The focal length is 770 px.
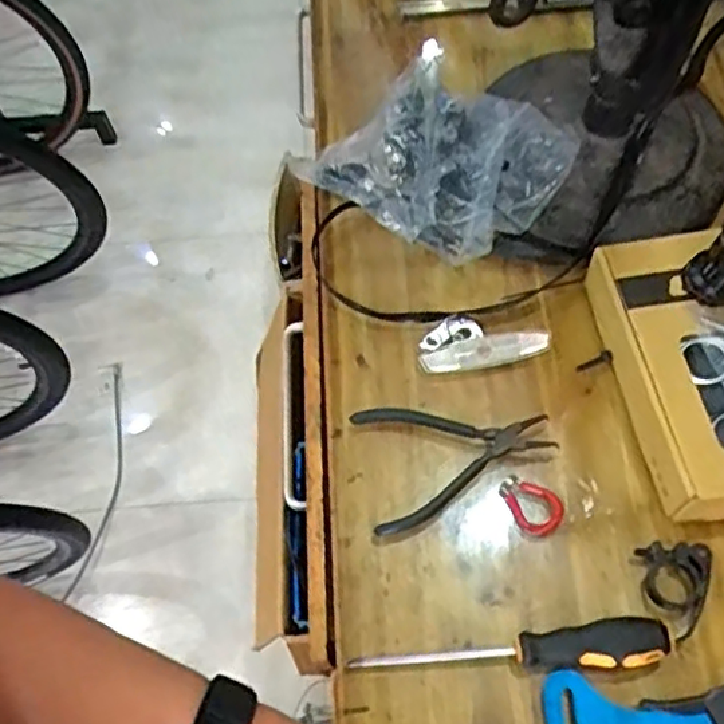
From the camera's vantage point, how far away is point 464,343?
671 millimetres

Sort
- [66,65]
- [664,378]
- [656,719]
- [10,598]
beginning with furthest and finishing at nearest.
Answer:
1. [66,65]
2. [664,378]
3. [656,719]
4. [10,598]

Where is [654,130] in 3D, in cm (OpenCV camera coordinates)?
(27.1, -21.4, 71.3)

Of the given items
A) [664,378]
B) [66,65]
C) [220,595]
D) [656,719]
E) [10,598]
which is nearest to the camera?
[10,598]

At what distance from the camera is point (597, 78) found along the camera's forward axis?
0.686 meters

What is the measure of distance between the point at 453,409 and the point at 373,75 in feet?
1.410

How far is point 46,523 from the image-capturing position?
994 millimetres

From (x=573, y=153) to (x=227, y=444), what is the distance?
3.164ft

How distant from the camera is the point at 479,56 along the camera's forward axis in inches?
34.51

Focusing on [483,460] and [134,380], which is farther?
[134,380]

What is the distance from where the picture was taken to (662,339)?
610 mm

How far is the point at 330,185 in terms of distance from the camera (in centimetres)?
75.7

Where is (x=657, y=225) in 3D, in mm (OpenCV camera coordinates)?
(268, -123, 699)

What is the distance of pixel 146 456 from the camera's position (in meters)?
1.488

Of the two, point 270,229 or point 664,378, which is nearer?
point 664,378

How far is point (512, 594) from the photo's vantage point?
0.583 meters

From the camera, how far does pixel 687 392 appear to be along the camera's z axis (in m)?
0.593

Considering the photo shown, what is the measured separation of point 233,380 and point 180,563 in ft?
1.211

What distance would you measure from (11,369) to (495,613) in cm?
95.3

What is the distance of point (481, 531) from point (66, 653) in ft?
1.129

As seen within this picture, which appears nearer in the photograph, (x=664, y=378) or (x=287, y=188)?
(x=664, y=378)

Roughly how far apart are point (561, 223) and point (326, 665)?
436 millimetres

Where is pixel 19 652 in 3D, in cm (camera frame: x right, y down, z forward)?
(-14.8, 12.6, 33.4)
